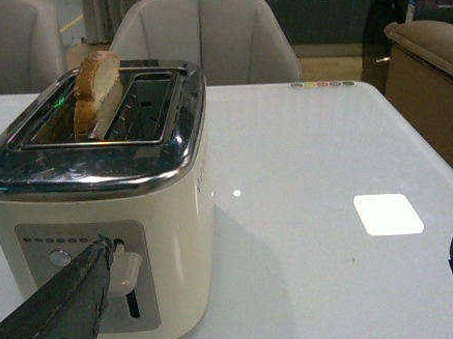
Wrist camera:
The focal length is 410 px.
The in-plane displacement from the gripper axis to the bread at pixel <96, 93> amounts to 11.9 cm to the left and 6.1 cm down.
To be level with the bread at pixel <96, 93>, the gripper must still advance 24.0 cm.
